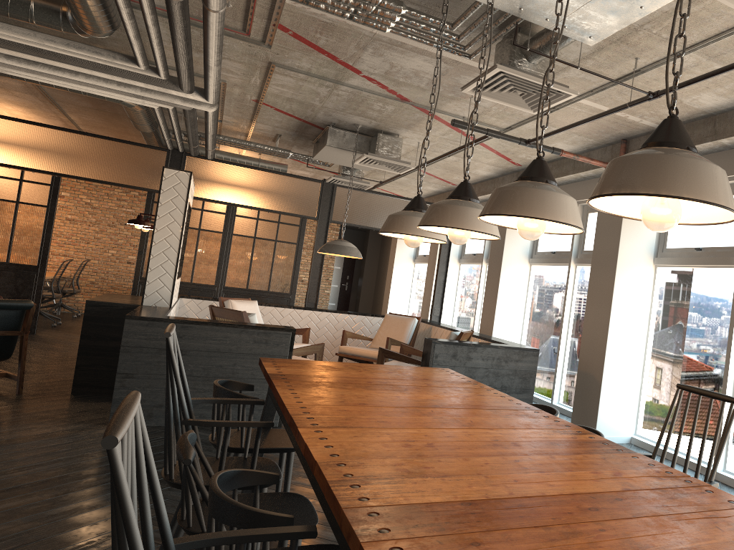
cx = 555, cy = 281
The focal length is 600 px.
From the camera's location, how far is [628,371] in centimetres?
605

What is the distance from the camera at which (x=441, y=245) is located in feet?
32.7

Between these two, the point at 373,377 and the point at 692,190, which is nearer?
the point at 692,190

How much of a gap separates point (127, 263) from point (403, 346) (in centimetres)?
836

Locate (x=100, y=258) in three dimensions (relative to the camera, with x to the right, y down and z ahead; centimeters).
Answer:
(-880, -44, 1152)

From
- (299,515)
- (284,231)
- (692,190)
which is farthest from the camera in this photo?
(284,231)

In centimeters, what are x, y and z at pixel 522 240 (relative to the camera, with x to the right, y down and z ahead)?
(-49, -57, 852)

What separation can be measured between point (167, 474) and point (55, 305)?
11.0 metres

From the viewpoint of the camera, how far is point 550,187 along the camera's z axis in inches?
75.0

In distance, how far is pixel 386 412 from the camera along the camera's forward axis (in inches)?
93.7

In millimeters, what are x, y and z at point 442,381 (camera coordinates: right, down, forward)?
(-645, 572, 3396)

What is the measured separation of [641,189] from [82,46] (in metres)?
5.11

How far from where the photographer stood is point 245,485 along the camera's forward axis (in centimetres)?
172

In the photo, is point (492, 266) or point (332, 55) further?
point (492, 266)

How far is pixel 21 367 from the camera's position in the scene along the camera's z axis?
4982 millimetres

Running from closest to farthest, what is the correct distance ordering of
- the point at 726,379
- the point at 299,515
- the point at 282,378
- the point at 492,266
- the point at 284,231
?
the point at 299,515 < the point at 282,378 < the point at 726,379 < the point at 492,266 < the point at 284,231

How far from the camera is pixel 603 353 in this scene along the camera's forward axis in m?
5.92

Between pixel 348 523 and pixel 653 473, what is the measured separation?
104cm

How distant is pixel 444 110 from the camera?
19.7 feet

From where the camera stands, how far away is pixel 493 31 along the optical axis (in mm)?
4075

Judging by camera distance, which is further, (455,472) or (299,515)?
(299,515)

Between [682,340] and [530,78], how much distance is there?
3.05 m

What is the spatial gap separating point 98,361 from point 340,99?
10.7 ft
